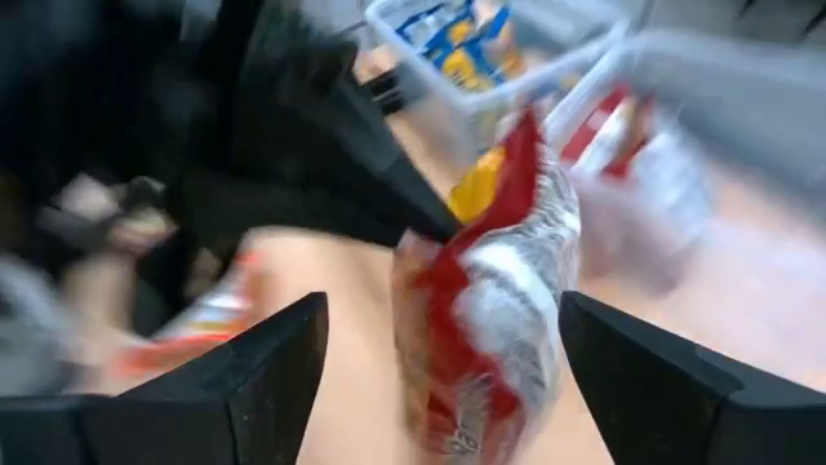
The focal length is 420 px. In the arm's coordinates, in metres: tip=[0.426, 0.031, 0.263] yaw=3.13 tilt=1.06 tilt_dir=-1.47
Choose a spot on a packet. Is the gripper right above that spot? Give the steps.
Packet: pixel (480, 286)
Where the gripper would land: (452, 310)
Gap right in the picture ≈ 0.008 m
Gap up in the picture ≈ 0.006 m
Picture right, in the arm's axes = (cos(yaw), sin(yaw)) = (cos(3.13), sin(3.13)) = (-1.000, 0.012)
Picture up, in the arm's axes = (-sin(yaw), cos(yaw)) = (-0.012, -1.000)
Move = gap right · picture right + gap up · picture up = 0.008 · (-1.000, 0.012) + 0.006 · (-0.012, -1.000) = (-0.008, -0.006) m
New position = tip + move = (0.426, 0.031) + (-0.008, -0.006) = (0.418, 0.025) m
Length of the move = √((-0.008)² + (-0.006)²) = 0.010 m
Lined up (within 0.02 m)? 0.010 < 0.02, so yes
